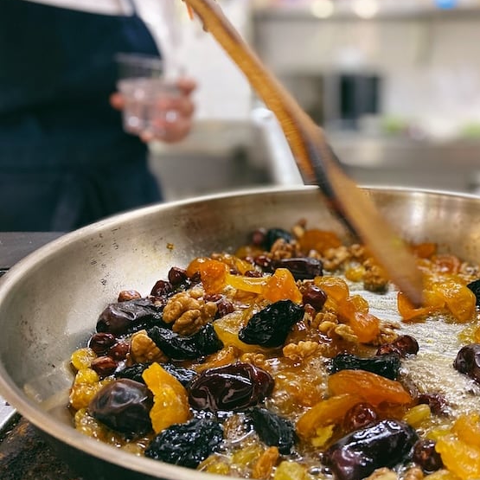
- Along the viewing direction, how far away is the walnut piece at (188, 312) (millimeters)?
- roughly 407 mm
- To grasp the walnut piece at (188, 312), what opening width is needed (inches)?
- roughly 0.8 in
